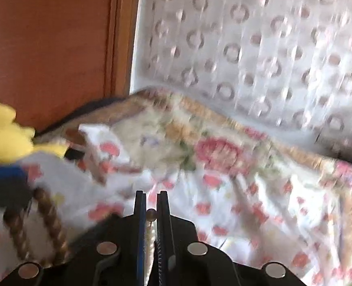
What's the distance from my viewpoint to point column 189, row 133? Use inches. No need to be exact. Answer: 44 in
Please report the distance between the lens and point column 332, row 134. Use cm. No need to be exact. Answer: 166 cm
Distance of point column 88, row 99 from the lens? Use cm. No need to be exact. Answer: 117 cm
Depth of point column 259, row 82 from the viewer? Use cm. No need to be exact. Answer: 180 cm
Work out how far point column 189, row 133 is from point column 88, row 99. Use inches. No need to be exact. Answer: 21 in
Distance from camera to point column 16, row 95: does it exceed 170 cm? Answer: no
